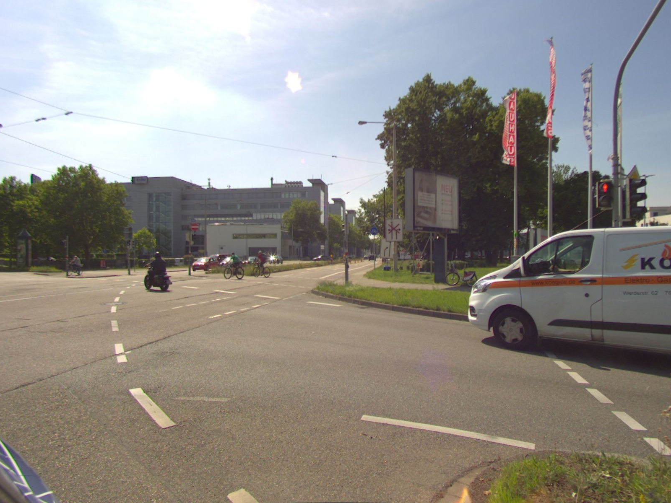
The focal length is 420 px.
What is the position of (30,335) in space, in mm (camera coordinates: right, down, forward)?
(-5509, 1482, 7665)

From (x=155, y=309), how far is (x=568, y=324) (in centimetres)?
985

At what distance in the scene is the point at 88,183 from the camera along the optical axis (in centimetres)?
6435

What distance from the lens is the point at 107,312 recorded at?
36.1ft

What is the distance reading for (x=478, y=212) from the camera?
4543 cm

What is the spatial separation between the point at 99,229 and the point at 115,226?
247 centimetres

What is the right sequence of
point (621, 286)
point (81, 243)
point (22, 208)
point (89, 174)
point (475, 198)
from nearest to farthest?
point (621, 286), point (475, 198), point (22, 208), point (81, 243), point (89, 174)

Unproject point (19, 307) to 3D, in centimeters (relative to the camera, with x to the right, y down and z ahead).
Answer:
(-893, 155, 1197)

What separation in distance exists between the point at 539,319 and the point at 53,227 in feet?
234

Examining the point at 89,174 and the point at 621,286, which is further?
the point at 89,174

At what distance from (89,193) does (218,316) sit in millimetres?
64657

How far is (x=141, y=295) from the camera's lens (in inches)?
618

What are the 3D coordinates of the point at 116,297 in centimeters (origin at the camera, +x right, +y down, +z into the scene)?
(-774, 160, 1496)

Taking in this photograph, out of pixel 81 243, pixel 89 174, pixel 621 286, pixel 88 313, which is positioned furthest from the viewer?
pixel 89 174

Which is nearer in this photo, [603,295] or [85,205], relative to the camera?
[603,295]

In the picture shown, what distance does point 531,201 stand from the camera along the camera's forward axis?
4176cm

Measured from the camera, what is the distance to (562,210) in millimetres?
38318

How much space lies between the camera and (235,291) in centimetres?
1790

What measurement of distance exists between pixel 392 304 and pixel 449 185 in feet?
35.8

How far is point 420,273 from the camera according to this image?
27.2 meters

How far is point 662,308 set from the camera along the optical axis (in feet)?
17.8

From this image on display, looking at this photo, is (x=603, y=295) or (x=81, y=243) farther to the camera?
(x=81, y=243)

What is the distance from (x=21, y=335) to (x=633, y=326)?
1002 cm
